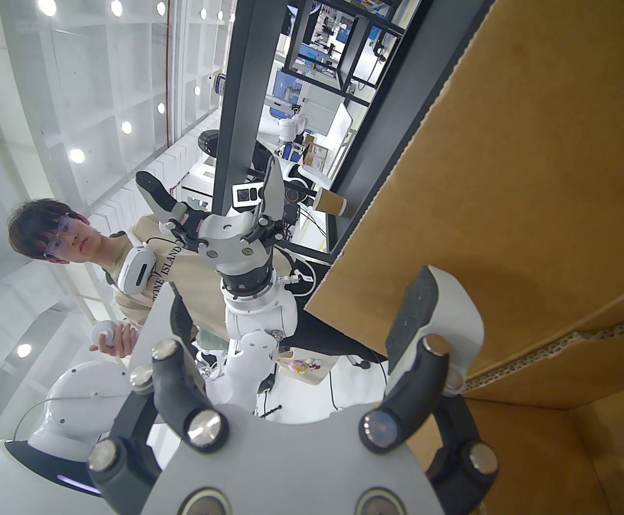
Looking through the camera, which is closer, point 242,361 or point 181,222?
point 181,222

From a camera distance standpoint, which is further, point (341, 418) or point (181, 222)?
point (181, 222)

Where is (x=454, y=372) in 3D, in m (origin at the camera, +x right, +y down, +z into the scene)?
(0.049, 0.039, 0.075)

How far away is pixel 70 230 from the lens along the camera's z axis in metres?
0.652

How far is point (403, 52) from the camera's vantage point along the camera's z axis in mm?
533

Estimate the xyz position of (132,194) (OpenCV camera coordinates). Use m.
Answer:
(-2.798, -0.968, 3.759)

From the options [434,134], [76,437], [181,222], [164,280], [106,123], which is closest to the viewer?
[434,134]

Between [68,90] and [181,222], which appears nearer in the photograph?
[181,222]

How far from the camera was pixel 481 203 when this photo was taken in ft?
0.297

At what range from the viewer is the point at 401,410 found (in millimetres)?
62

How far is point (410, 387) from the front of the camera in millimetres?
65

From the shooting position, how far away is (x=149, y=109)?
3.992 m

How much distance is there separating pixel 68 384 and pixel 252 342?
278mm

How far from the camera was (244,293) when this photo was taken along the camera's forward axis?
0.945 ft

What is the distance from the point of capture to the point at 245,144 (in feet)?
1.936

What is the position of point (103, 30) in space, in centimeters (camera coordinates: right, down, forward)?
(-262.3, -293.7, 270.8)

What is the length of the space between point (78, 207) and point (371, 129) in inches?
173.60

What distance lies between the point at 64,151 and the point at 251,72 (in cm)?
405.6

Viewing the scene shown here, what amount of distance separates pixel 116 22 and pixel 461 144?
192.21 inches

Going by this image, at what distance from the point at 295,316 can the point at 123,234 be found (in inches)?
29.02

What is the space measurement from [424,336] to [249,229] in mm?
188

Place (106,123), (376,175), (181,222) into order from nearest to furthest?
(181,222), (376,175), (106,123)

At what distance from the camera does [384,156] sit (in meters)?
0.499
